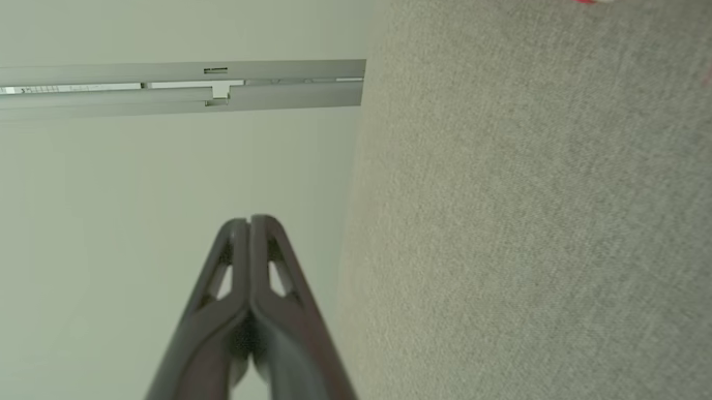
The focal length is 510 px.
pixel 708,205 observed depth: 16 centimeters.
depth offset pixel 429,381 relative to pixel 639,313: 14 centimeters.
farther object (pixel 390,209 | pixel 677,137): Pixel 390,209.
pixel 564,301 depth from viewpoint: 21 centimeters.
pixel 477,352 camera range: 27 centimeters.
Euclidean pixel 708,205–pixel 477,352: 14 centimeters.
